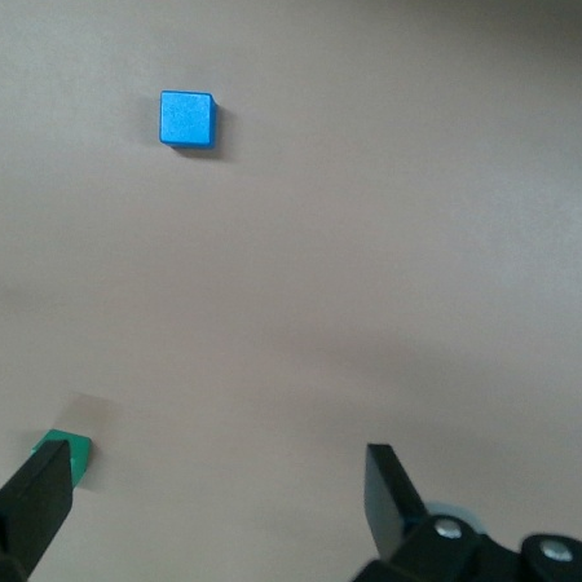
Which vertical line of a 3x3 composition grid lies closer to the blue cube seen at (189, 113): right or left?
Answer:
Left.
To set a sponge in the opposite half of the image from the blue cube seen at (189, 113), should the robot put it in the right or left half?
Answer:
Right.
